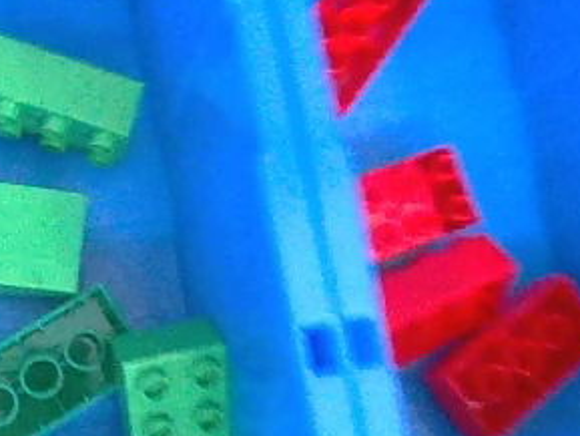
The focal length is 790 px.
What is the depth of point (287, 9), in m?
0.187
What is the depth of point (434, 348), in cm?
29.2
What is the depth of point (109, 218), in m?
0.281
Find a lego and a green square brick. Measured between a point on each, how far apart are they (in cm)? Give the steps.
Lego: at (21, 388), depth ≈ 25.2 cm
Green square brick: at (17, 234), depth ≈ 24.3 cm
Offset in the image plane ≈ 4.8 cm
Depth offset = 25.2 - 24.3 = 0.9 cm
Distance = sqrt(offset in the image plane^2 + depth offset^2) = sqrt(4.8^2 + 0.9^2) = 4.9 cm
